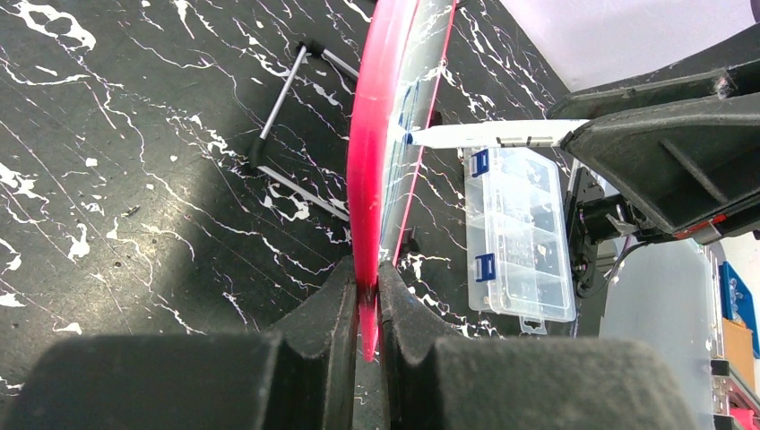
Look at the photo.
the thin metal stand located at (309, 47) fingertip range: 286 mm.
